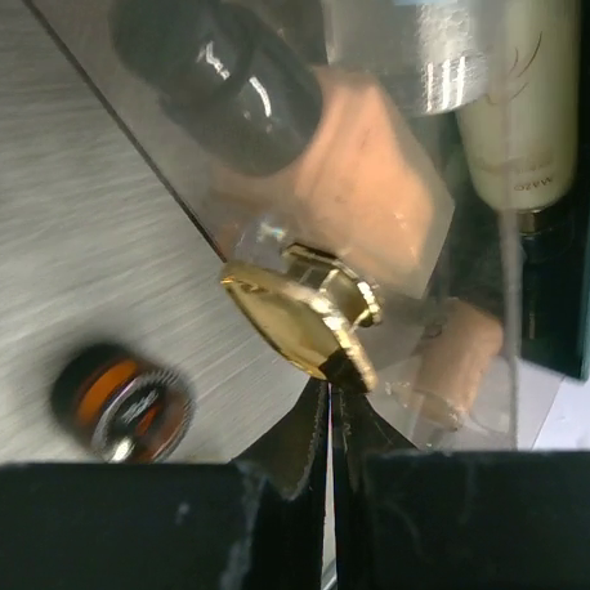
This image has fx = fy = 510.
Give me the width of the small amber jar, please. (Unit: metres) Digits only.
0.052

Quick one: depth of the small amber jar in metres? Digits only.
0.189

